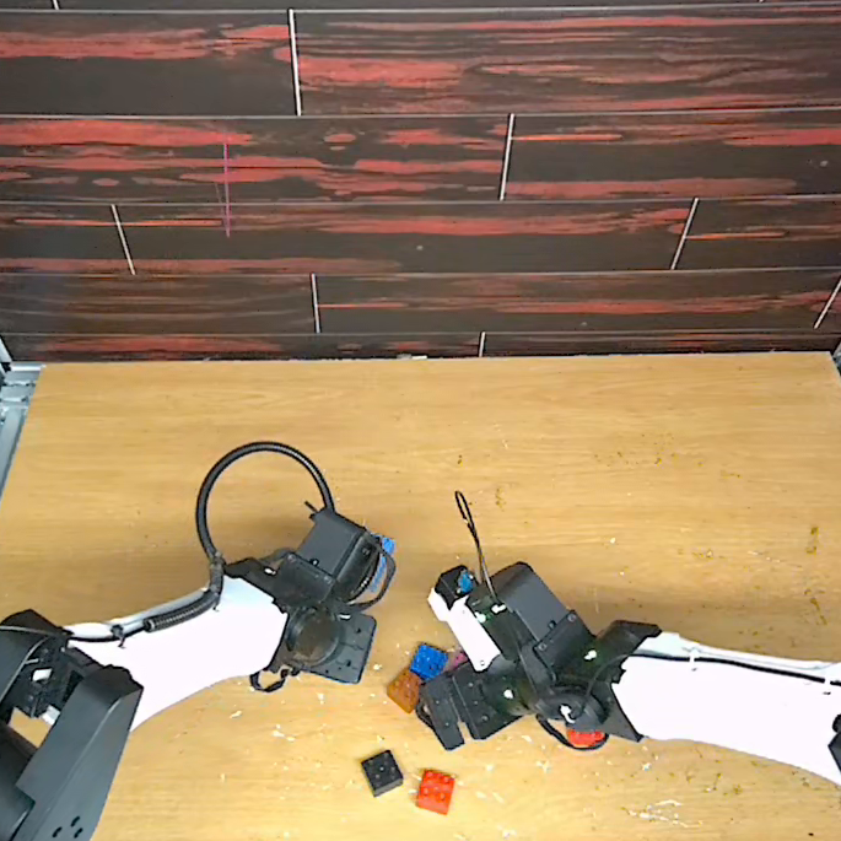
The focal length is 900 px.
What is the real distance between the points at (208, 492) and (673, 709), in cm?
43.7
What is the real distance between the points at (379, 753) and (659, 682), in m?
0.362
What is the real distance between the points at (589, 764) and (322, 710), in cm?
27.4
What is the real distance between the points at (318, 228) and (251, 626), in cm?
56.6
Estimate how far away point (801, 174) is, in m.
1.024
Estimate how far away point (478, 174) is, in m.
1.005
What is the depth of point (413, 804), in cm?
86.5
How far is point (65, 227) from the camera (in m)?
1.063
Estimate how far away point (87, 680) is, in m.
0.483
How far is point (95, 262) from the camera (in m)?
1.110
